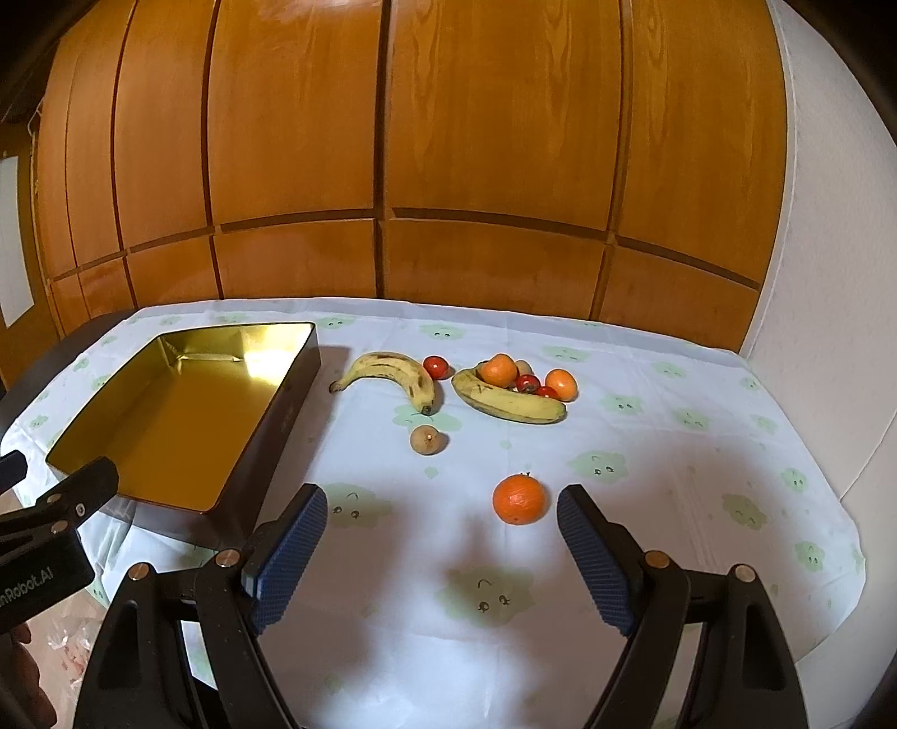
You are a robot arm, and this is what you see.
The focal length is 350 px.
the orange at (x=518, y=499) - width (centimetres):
4.1
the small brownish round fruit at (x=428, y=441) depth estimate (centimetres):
30.0
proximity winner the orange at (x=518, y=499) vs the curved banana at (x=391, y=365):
orange
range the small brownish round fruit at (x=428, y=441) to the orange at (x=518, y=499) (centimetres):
9.8
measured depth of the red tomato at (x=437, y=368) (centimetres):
40.1
